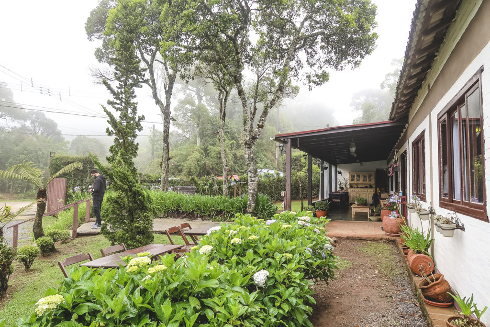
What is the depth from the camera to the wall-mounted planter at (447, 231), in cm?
272.3
